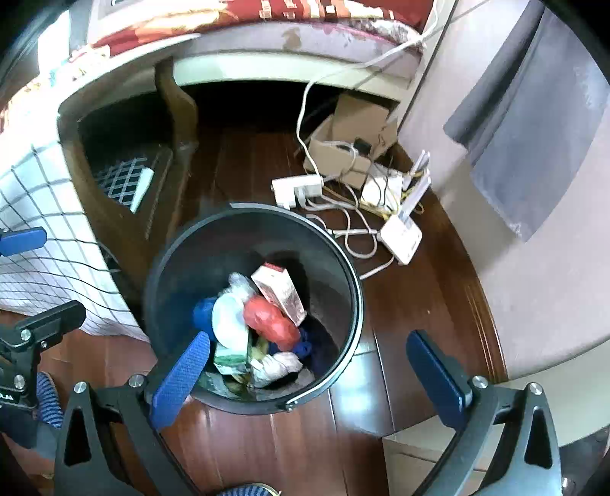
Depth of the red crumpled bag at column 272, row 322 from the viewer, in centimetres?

35.8 centimetres from the camera.

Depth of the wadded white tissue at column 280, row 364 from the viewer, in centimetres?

33.0 centimetres from the camera.

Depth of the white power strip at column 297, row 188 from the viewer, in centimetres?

59.1 centimetres from the camera.

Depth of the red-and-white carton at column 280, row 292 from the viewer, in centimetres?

35.3 centimetres from the camera.

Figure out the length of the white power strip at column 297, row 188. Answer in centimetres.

Best guess, 12.9 centimetres.

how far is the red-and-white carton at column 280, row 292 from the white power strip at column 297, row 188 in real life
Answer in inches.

Roughly 13.3 inches.

